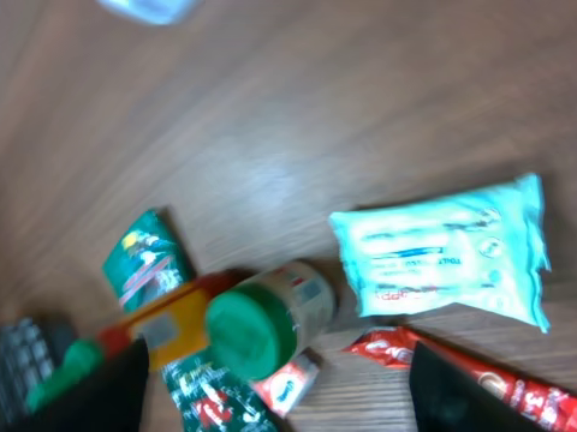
> I need to know which of the spot at pixel (197, 61) and the spot at pixel (506, 111) is farther from the camera.
The spot at pixel (197, 61).
> What's the depth to the spot at pixel (549, 64)? No need to be exact.
~0.21 meters.
> Is the distance from the camera to the spot at pixel (402, 304) greater than the distance to the spot at pixel (180, 413)? (Y/N)
N.
> The spot at pixel (43, 100) vs the spot at pixel (388, 33): is the first one farther from the camera? (Y/N)
Y.
> Let me check the distance from the spot at pixel (506, 111) to the spot at pixel (549, 64). No need to be exact.
~0.03 meters.
